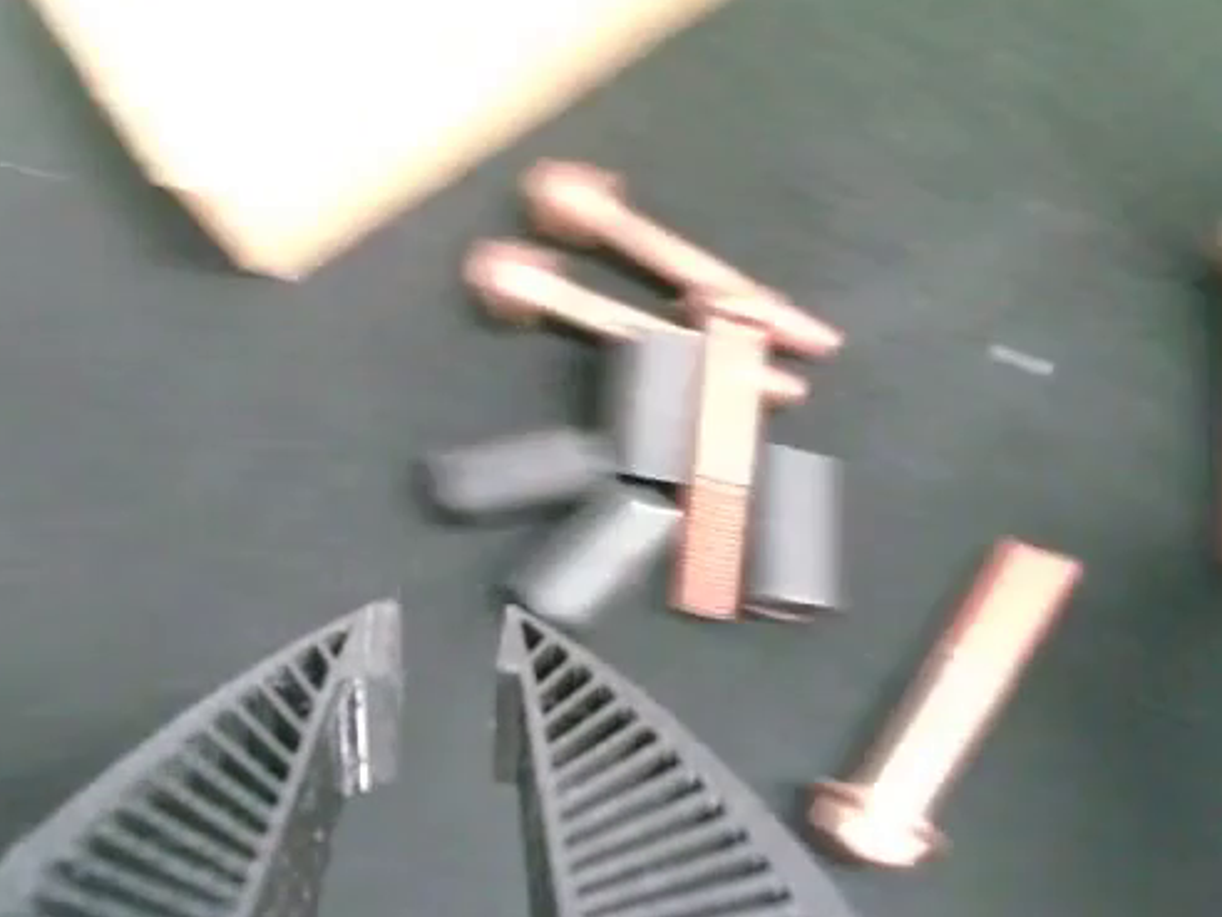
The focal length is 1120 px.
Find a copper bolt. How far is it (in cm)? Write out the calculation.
Pixel: (878, 813)
Opposite edges: (849, 854), (1070, 560)
Span in pixels = √((1070 − 849)² + (854 − 560)²) = 368 px
Actual span ≈ 7.5 cm
Depth = focal length × actual span ÷ span in pixels = 1120 × 7.5 ÷ 368 = 22.8 cm
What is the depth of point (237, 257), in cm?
31.5
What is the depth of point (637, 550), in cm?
24.4
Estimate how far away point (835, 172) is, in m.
0.28
